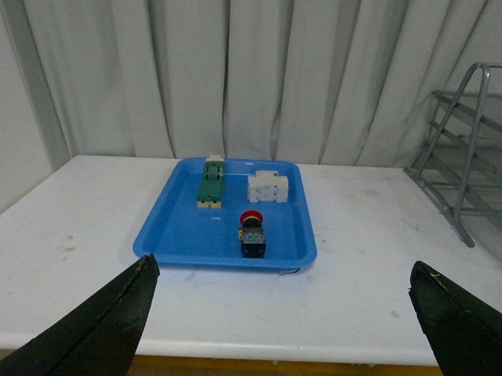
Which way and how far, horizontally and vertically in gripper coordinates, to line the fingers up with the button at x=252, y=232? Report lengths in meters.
left 0.006; down 0.218
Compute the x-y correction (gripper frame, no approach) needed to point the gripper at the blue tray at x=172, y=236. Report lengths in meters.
left 0.135; down 0.247
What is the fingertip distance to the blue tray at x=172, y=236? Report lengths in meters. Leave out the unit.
0.434
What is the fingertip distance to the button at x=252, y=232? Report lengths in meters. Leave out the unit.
0.373
